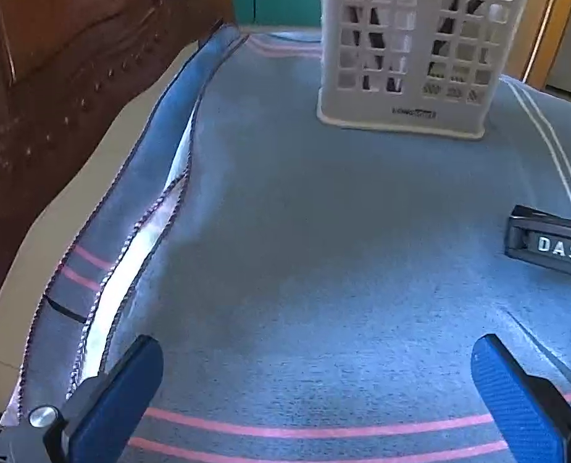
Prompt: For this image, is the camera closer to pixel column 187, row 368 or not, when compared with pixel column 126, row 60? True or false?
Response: True.

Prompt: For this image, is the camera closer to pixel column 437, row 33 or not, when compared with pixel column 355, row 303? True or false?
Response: False.

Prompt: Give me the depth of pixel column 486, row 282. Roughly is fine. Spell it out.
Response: Seventeen centimetres.

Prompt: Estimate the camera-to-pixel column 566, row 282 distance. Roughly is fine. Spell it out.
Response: Seventeen centimetres.

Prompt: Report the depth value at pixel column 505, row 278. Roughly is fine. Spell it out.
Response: Seventeen centimetres.

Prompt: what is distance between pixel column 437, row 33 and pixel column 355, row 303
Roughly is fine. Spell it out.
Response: Seventeen centimetres.

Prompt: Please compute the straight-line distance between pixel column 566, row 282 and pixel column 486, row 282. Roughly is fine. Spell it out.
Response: Five centimetres.

